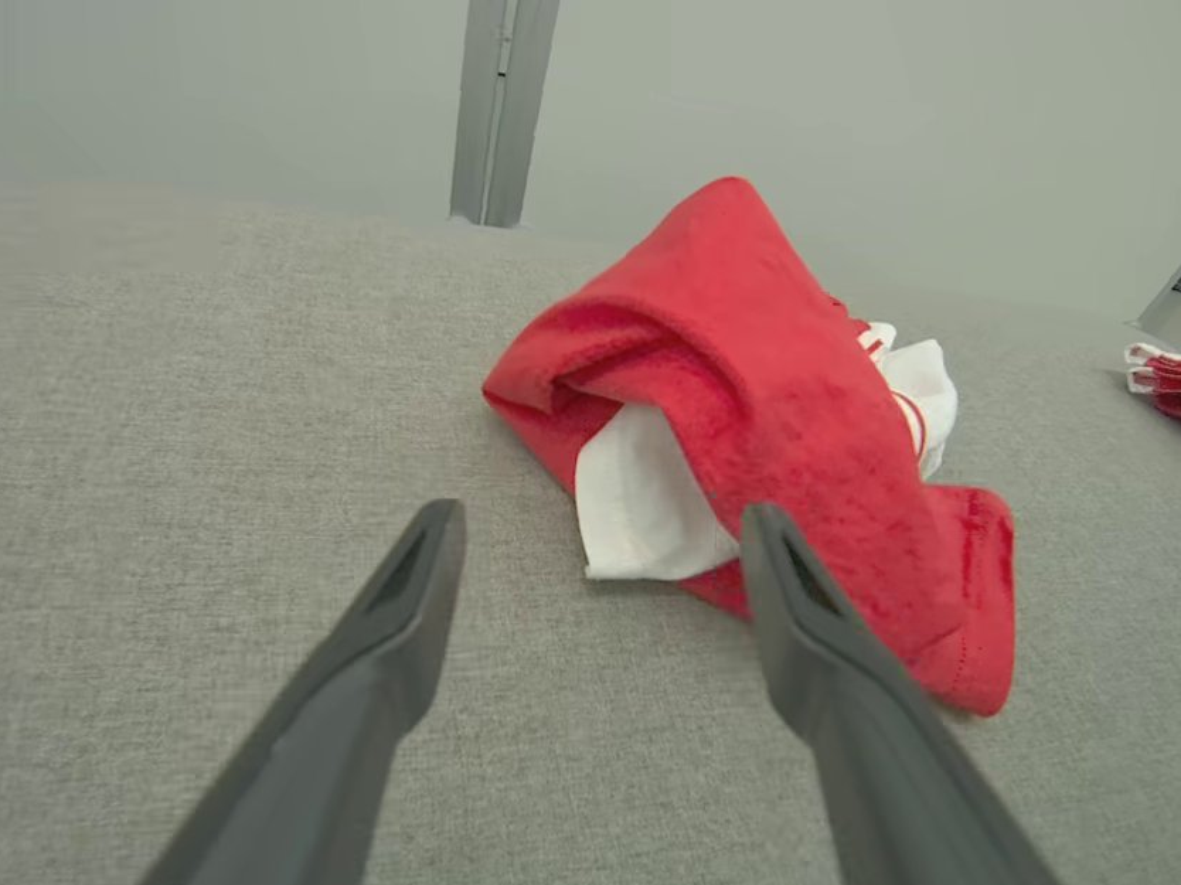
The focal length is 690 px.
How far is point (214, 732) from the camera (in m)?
0.170
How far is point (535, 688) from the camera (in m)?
0.197
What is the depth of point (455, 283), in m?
0.349
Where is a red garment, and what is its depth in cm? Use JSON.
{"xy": [703, 330], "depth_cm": 19.0}
